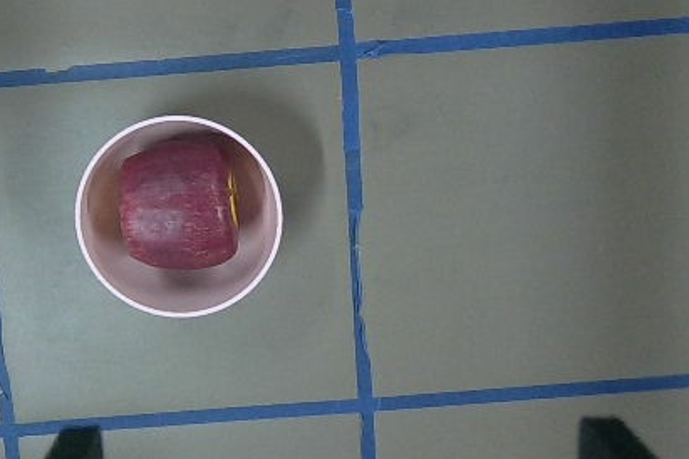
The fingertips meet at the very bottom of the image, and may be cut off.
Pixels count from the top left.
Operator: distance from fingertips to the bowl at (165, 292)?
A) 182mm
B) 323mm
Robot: B)
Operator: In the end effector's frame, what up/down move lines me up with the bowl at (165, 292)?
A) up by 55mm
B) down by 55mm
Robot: B)
